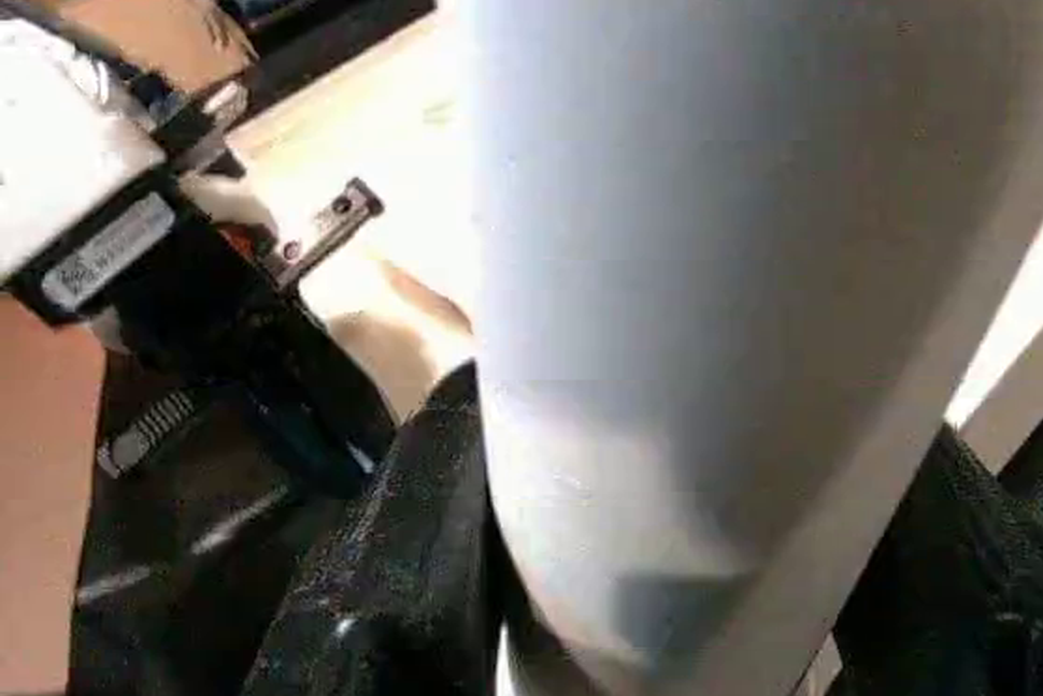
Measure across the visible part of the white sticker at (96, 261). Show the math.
True size: about 3.5 cm
Edge pixels: (51, 298), (166, 206)
Size in the image = sqrt((166 - 51)^2 + (298 - 206)^2) = 147 px
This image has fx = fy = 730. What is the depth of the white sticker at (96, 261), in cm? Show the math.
Depth = focal length * true size / size in the image = 730 * 3.5 / 147 = 17.4 cm
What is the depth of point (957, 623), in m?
0.065
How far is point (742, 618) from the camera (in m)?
0.068
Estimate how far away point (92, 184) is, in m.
0.177
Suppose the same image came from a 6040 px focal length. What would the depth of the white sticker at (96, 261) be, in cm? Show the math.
Depth = focal length * true size / size in the image = 6040 * 3.5 / 147 = 143.8 cm
